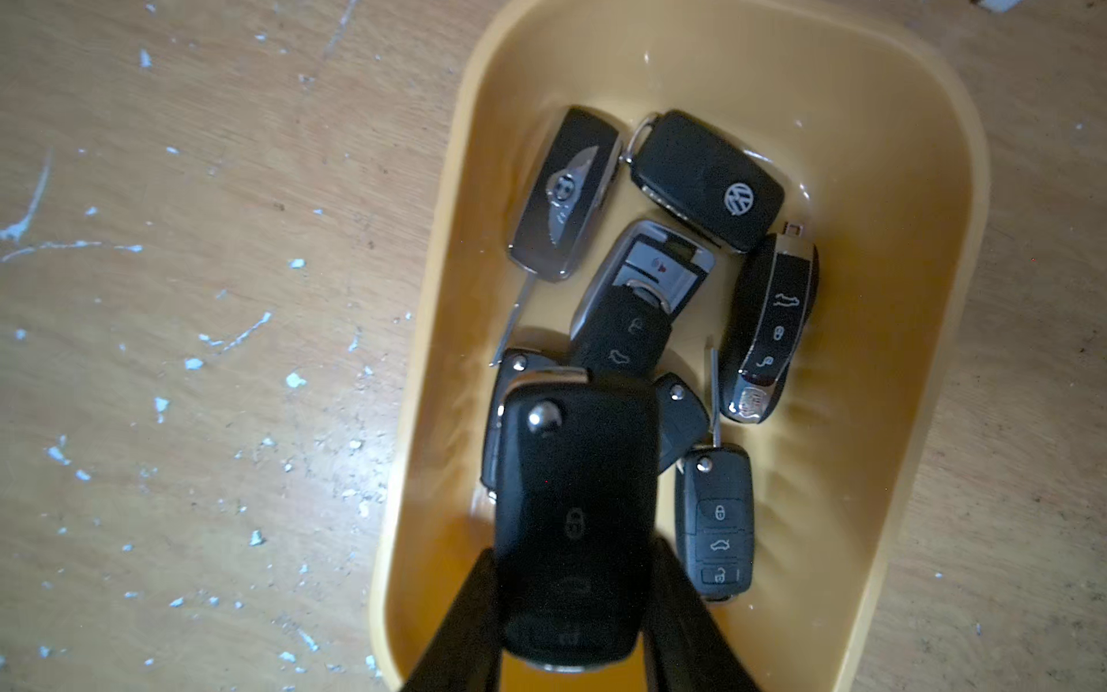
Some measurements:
Prompt: Quick question, how long is the black flip car key at x=778, y=279? Use a full sentence.
Response: The real-world length of the black flip car key at x=778, y=279 comes to approximately 8.4 centimetres.

Prompt: Using depth, how far is the black flip car key at x=778, y=279 from the black VW key at x=682, y=412? Use a full sentence.
Response: The distance from the black flip car key at x=778, y=279 to the black VW key at x=682, y=412 is 6.5 centimetres.

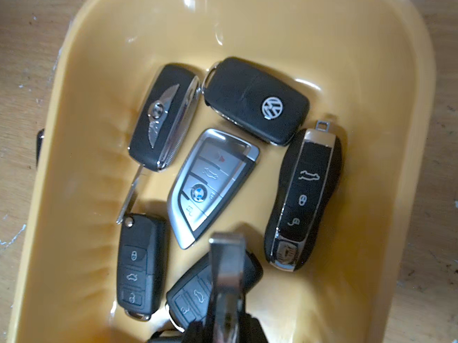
Prompt: Using depth, how far is the black VW key at x=142, y=245 from the car key at x=313, y=158? Use a full sentence.
Response: The distance from the black VW key at x=142, y=245 to the car key at x=313, y=158 is 11.8 centimetres.

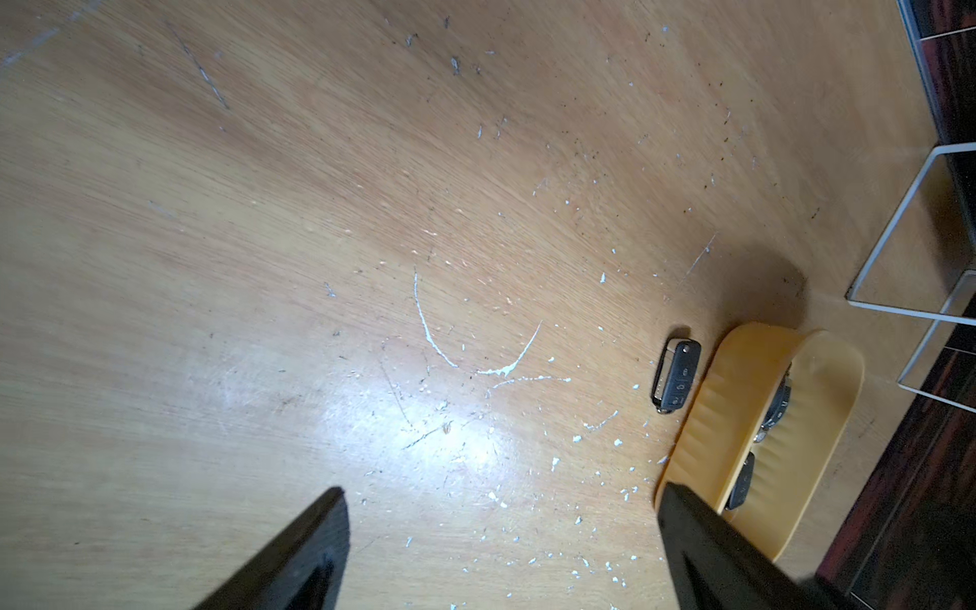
Prompt: Using depth, how far is the black car key at x=682, y=350 from the shallow yellow plastic storage box at x=757, y=352? Use a full sentence.
Response: The distance from the black car key at x=682, y=350 to the shallow yellow plastic storage box at x=757, y=352 is 7.5 centimetres.

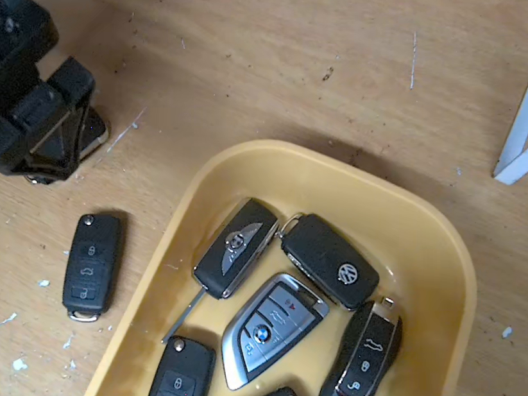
Prompt: Using depth, how far is the black VW key at x=187, y=362 from the silver BMW key at x=285, y=309? Use a full sentence.
Response: The distance from the black VW key at x=187, y=362 to the silver BMW key at x=285, y=309 is 7.0 centimetres.

